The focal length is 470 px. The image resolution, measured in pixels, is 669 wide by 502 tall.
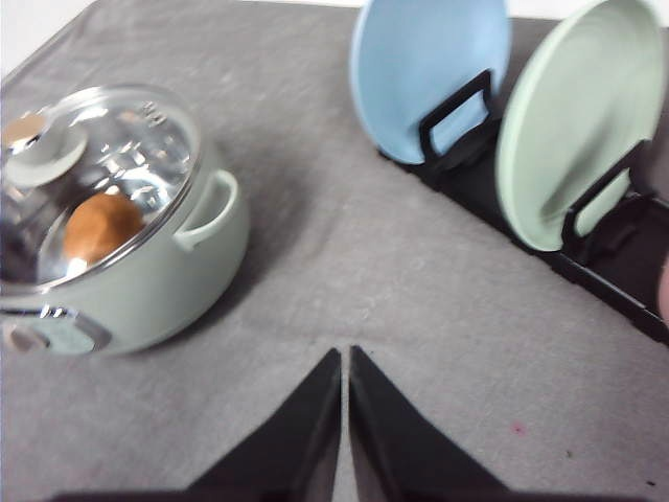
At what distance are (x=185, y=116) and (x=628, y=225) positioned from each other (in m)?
0.414

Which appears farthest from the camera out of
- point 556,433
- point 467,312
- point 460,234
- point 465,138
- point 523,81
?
point 465,138

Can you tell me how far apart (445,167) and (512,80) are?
18.2cm

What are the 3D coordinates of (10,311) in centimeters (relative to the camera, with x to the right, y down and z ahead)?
(-25.9, 4.8, 37.0)

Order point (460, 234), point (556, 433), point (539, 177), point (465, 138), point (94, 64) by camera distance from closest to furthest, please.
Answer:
point (556, 433), point (539, 177), point (460, 234), point (465, 138), point (94, 64)

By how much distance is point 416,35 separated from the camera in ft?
1.507

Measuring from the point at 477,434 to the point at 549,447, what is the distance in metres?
0.052

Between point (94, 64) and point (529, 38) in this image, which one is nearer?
point (529, 38)

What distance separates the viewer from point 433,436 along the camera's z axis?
0.081 m

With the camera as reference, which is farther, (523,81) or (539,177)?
(539,177)

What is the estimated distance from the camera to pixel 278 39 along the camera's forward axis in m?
0.737

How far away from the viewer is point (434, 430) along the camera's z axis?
8.4 cm

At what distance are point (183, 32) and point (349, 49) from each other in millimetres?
312

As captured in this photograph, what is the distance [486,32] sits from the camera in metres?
0.497

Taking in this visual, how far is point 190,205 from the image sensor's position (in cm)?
38.7

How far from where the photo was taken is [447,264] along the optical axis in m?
0.456

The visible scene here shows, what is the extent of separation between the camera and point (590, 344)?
1.276 ft

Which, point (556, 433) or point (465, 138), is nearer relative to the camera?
point (556, 433)

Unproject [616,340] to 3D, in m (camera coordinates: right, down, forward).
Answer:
(0.222, 0.074, 0.387)

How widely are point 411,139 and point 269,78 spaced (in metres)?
0.287

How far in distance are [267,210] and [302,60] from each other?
0.281m

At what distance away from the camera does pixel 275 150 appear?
594 millimetres

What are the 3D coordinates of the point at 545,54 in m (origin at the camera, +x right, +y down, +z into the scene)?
(0.134, -0.129, 0.315)
